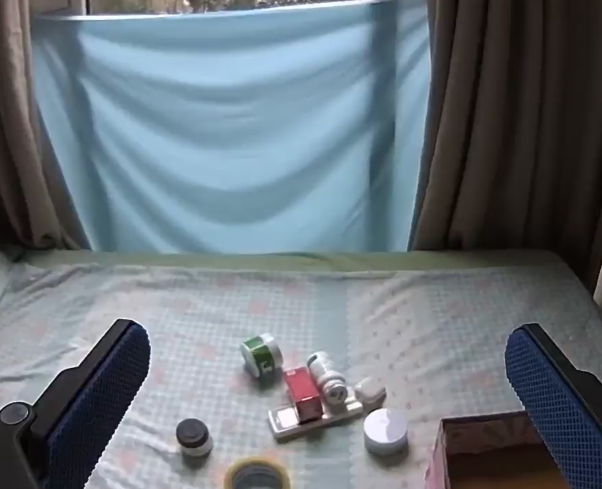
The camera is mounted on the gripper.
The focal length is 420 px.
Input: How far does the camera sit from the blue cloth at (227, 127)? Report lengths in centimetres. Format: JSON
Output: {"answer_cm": 117.1}
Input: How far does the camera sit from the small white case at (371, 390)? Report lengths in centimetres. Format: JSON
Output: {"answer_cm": 69.6}
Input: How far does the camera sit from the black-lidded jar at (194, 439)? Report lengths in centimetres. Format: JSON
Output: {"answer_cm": 60.6}
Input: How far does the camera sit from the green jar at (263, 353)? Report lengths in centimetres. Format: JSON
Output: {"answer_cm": 74.3}
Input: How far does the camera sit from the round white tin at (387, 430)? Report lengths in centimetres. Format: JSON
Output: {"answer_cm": 60.9}
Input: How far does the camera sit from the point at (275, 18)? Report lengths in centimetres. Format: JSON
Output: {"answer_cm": 101.4}
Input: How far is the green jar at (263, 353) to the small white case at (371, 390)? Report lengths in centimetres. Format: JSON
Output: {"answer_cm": 20.2}
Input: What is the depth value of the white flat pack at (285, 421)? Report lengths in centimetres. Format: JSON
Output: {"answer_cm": 66.7}
